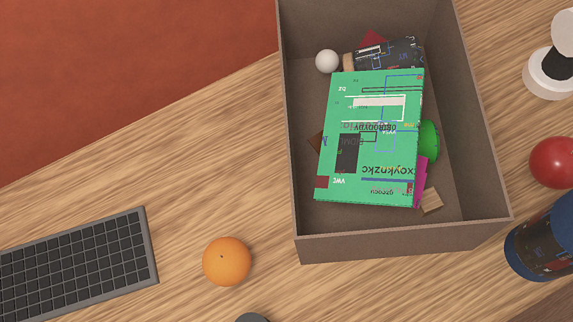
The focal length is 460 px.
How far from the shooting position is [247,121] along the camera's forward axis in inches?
31.90

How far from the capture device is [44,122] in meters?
1.009

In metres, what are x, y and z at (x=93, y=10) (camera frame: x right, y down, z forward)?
(-0.351, -0.274, 0.835)

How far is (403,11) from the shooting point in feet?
2.461

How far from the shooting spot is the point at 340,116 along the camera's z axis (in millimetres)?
642

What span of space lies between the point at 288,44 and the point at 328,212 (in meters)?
0.303

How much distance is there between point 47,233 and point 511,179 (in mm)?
758

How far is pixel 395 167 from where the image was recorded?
58.7cm

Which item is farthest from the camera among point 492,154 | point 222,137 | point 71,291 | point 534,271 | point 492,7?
point 492,7

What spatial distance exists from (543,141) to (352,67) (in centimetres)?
31.2

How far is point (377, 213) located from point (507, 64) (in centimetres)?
36.4

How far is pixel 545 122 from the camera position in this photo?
0.765m

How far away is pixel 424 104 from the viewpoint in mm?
792

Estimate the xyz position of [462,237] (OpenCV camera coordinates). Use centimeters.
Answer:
(23.3, 10.2, 60.8)

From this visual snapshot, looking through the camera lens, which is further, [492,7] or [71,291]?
[492,7]

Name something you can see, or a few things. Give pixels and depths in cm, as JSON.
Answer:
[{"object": "keyboard", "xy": [77, 268], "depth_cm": 71.5}, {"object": "ball", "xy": [327, 61], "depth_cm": 74.6}, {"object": "cube", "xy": [430, 202], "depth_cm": 69.2}, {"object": "book", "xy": [371, 138], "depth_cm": 61.2}]

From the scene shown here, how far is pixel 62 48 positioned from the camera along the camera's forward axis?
0.871 metres

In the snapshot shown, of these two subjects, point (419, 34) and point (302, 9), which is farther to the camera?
point (419, 34)
